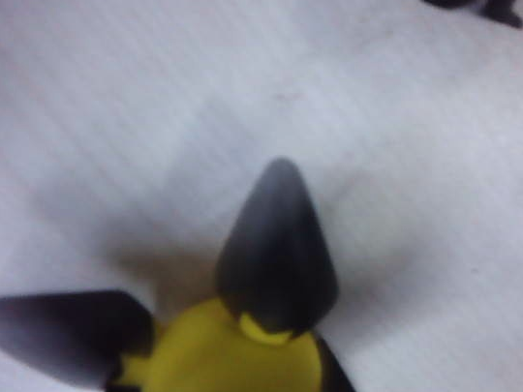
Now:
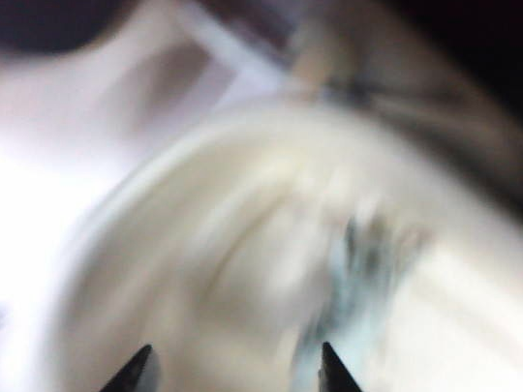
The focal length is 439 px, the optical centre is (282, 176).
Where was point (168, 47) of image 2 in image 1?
out of view
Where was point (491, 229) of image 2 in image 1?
out of view
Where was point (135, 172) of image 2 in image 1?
out of view
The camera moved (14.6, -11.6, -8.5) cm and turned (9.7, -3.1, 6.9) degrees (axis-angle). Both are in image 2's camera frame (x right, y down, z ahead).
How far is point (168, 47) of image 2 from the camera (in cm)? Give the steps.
In image 1: out of view, so can't triangulate
Depth ≈ 13.2 cm
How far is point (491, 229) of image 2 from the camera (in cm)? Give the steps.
In image 1: out of view, so can't triangulate
Depth ≈ 14.1 cm
